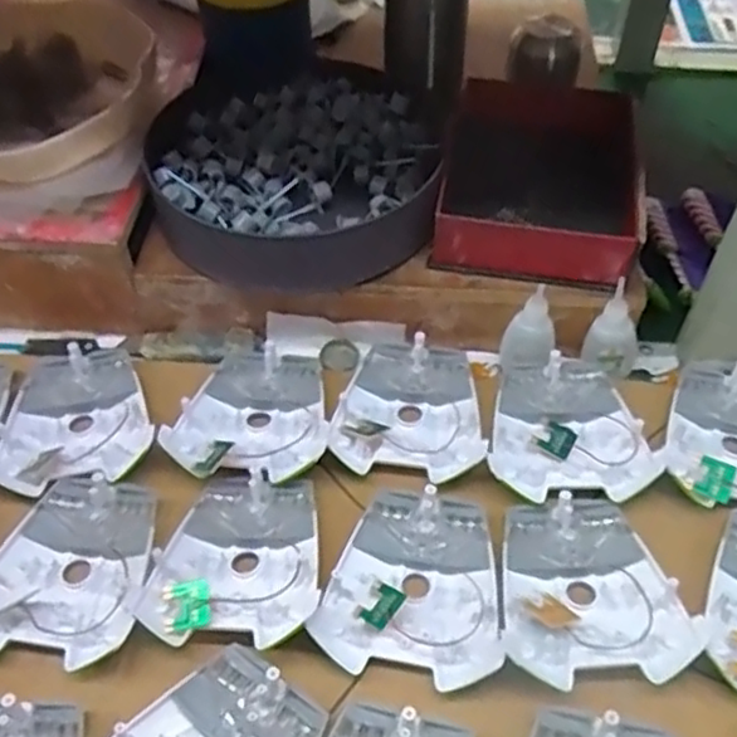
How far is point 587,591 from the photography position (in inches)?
17.42

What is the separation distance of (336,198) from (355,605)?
0.933 ft

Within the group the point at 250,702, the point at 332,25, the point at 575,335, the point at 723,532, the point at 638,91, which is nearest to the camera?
the point at 250,702

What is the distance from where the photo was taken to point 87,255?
1.740 ft

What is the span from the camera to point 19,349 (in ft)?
1.882

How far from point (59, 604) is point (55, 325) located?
0.231m

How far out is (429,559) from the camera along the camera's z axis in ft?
1.487

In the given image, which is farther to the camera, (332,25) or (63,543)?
(332,25)

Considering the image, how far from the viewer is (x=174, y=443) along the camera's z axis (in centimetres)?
48.5

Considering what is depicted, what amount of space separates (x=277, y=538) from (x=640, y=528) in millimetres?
212

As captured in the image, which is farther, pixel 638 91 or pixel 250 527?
pixel 638 91

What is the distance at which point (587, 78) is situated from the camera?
692 mm

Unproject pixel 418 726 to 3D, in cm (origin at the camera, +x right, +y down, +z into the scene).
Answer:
(2.5, 17.8, 39.2)

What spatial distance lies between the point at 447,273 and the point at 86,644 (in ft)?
1.044

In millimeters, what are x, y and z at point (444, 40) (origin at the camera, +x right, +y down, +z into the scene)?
(60, -258, 619)

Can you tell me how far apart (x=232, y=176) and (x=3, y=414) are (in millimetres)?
224

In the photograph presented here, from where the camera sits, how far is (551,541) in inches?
17.89

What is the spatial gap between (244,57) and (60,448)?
0.335m

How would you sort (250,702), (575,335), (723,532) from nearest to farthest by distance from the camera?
(250,702) → (723,532) → (575,335)

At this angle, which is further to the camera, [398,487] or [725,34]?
[725,34]

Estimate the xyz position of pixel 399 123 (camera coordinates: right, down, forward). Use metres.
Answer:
(0.023, -0.185, 0.597)

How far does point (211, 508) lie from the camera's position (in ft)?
1.556

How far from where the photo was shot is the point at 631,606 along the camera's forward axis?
1.426 ft
